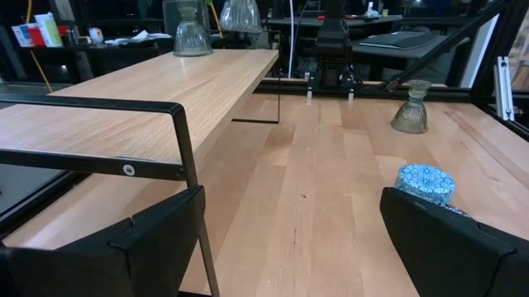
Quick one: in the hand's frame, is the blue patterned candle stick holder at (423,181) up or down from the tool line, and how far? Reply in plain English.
The up/down offset of the blue patterned candle stick holder at (423,181) from the tool axis, in the gripper's frame, is 9.0cm down.

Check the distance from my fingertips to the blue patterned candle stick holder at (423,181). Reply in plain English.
The blue patterned candle stick holder at (423,181) sits 28.2cm from the gripper's fingertips.

